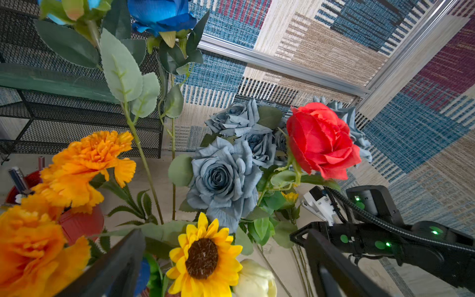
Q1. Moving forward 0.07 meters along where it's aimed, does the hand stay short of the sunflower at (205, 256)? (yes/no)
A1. no

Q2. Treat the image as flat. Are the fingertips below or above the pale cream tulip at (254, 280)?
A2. The fingertips appear above the pale cream tulip at (254, 280) in the image.

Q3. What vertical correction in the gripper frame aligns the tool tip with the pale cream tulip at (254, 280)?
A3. Move the gripper 9.3 centimeters down.

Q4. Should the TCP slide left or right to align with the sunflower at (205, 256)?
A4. It's left for the sunflower at (205, 256).

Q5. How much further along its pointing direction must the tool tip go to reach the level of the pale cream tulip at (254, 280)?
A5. About 2.5 centimeters along the axis.

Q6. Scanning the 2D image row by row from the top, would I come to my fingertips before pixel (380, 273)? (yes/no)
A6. Yes.

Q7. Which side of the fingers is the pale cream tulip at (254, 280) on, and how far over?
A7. Approximately 2.3 centimeters to the right.

